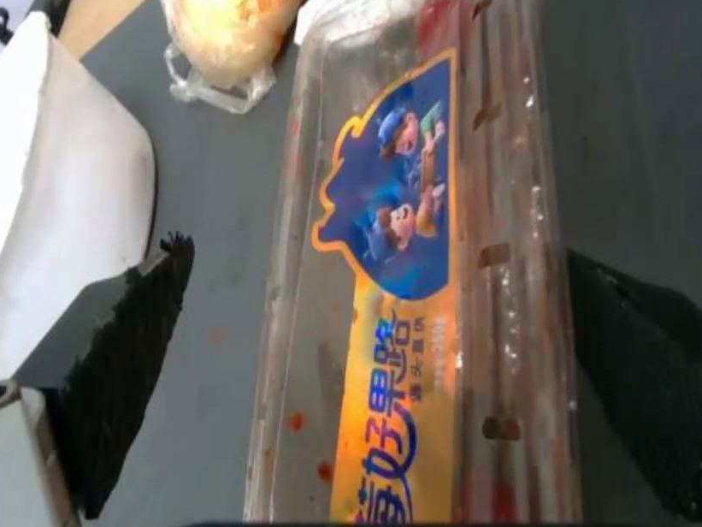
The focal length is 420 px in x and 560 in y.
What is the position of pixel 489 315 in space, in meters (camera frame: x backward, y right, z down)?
(-0.111, 0.036, 0.010)

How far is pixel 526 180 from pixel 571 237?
0.130 ft

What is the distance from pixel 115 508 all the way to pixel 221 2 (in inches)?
9.30

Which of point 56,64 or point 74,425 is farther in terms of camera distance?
point 56,64

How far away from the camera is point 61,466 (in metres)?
0.069

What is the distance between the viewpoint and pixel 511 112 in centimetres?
12.2

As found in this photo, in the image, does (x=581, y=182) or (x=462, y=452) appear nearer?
(x=462, y=452)

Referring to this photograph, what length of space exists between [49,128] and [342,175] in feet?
0.633

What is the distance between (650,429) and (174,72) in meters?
0.344

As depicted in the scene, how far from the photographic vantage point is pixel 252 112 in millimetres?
265

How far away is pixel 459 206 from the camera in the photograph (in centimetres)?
12.5

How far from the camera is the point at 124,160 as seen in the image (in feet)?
0.939

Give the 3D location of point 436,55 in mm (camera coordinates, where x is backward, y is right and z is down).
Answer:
(-150, 31, -57)

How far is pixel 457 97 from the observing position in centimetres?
13.6

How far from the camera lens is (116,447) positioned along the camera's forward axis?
82 millimetres

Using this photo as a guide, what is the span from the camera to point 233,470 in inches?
8.00

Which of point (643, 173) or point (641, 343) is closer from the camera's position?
point (641, 343)
